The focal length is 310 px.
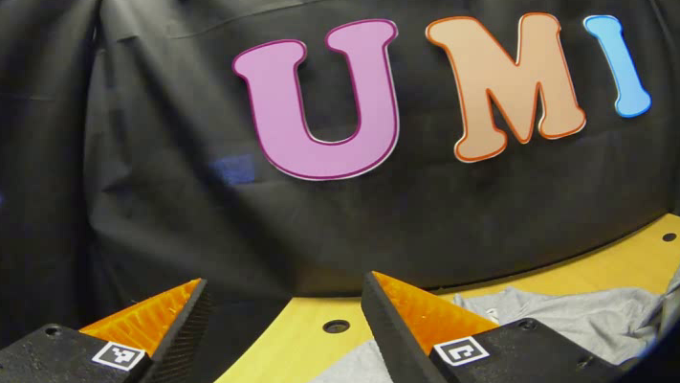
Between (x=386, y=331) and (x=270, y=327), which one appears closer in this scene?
(x=386, y=331)

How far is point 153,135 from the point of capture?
0.56 m

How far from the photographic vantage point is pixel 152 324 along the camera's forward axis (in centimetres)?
9.0

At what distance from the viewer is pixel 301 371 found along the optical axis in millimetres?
435

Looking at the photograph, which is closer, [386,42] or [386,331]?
[386,331]

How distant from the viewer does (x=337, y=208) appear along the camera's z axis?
1.992 feet

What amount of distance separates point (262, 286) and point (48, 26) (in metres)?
0.85

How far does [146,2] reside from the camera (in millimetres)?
503

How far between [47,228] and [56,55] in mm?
438

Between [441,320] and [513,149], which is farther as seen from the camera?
[513,149]

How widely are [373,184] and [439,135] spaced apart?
0.17 metres

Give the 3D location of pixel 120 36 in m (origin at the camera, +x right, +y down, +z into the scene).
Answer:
(-0.514, -0.404, 0.496)

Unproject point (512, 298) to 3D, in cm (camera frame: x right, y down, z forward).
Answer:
(33.0, 23.8, 48.1)

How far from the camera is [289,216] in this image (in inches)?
24.01

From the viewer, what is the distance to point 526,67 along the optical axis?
502 mm

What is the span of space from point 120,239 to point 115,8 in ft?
2.20

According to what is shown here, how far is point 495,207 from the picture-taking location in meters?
0.57

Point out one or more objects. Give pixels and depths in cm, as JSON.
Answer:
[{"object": "tabletop", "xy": [336, 326], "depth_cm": 57.8}]
